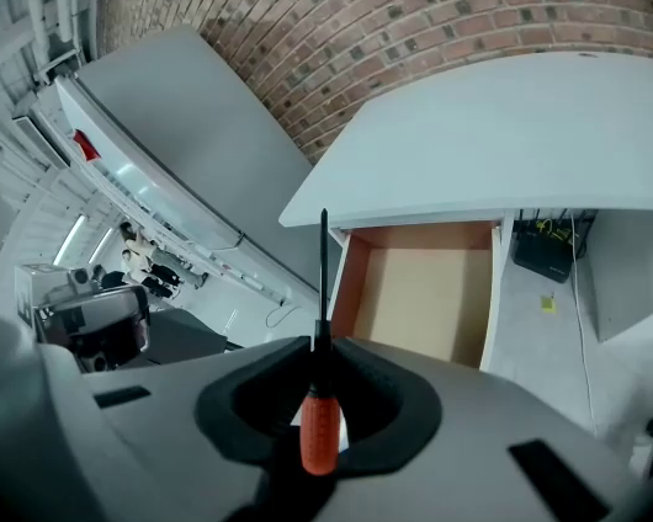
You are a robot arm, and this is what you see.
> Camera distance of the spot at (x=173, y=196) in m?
0.432
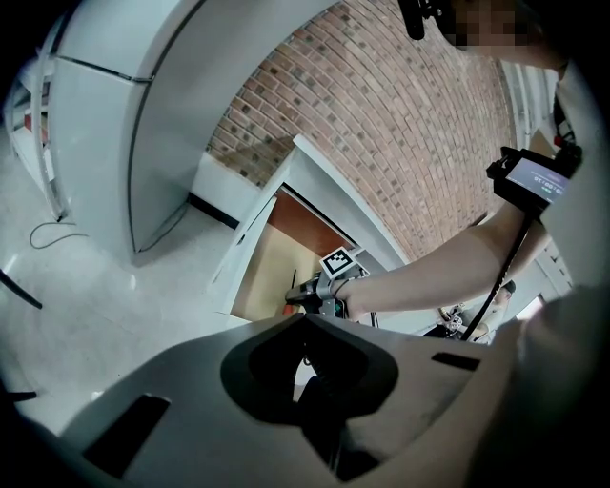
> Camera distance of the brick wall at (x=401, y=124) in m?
0.577
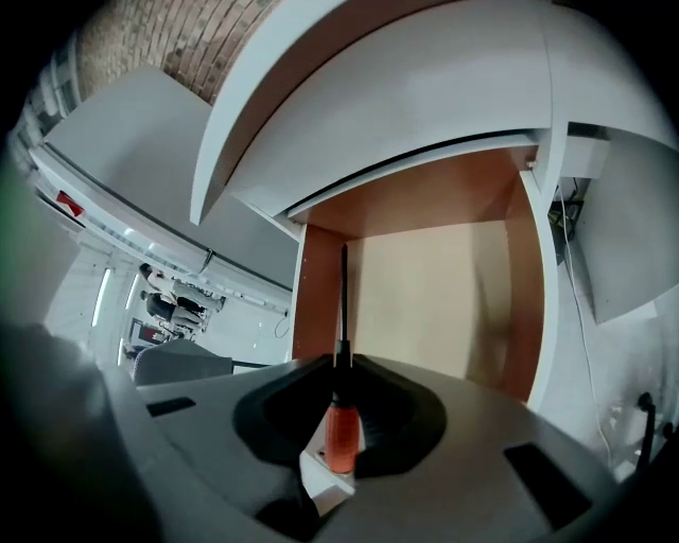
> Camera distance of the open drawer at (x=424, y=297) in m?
0.205
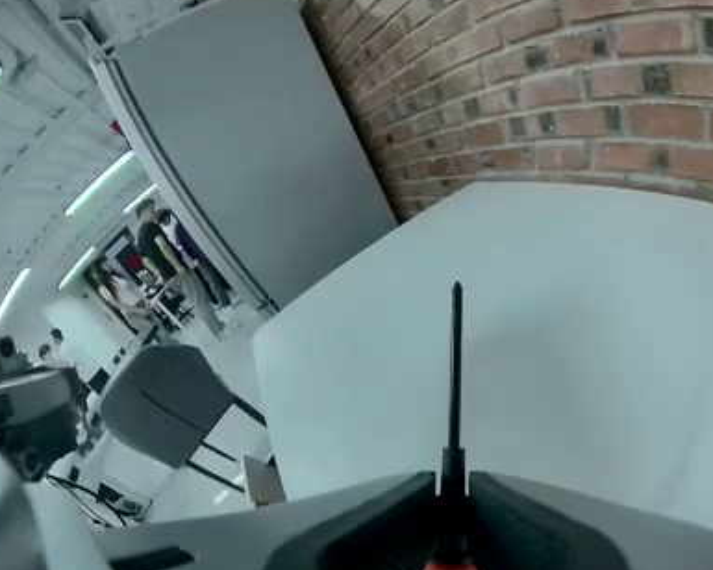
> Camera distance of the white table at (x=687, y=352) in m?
0.105
